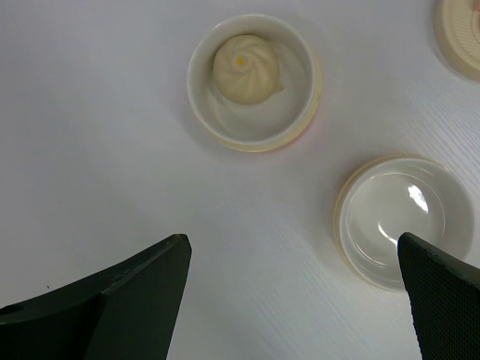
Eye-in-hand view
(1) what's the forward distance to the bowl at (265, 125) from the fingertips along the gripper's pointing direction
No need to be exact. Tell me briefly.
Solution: 189 mm in the pointing direction.
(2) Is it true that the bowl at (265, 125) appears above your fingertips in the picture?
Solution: Yep.
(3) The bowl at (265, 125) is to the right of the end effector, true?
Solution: nope
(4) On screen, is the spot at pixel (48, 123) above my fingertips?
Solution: Yep.
